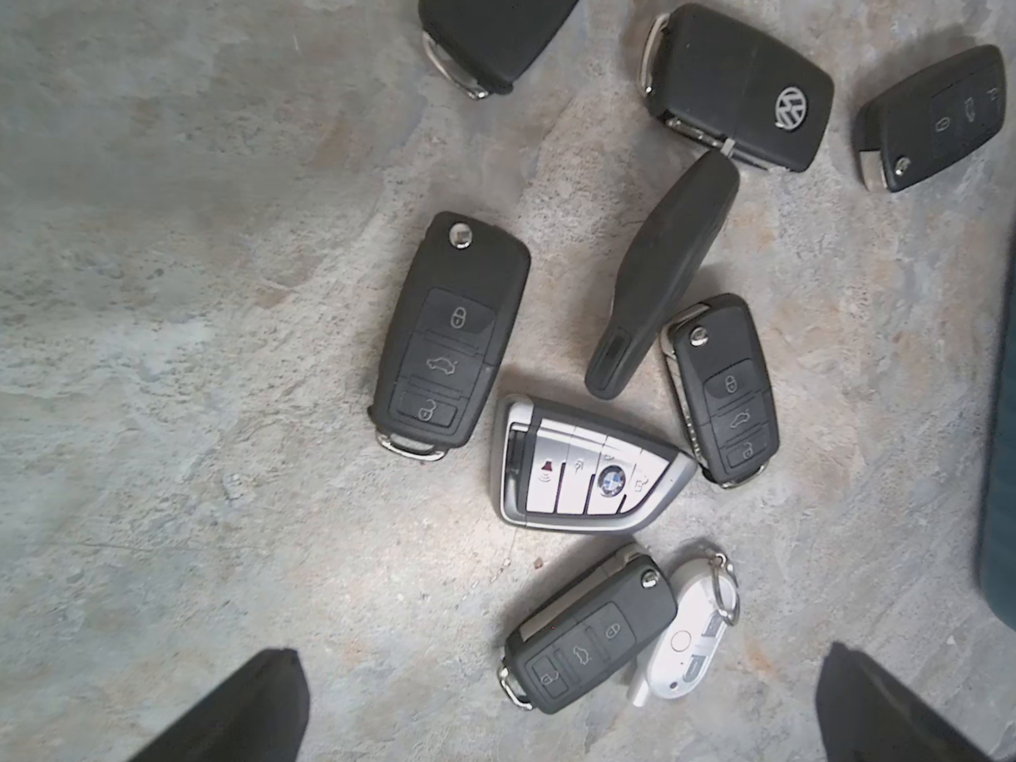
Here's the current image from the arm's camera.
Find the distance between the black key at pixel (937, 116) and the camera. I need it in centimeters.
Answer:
19.8
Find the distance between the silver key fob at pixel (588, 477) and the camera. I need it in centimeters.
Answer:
18.5
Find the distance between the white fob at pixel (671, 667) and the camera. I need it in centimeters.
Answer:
21.7
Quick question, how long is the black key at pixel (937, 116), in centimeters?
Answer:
6.3
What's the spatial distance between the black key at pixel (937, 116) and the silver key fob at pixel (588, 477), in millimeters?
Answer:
172
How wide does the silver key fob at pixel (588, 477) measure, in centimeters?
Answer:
3.8
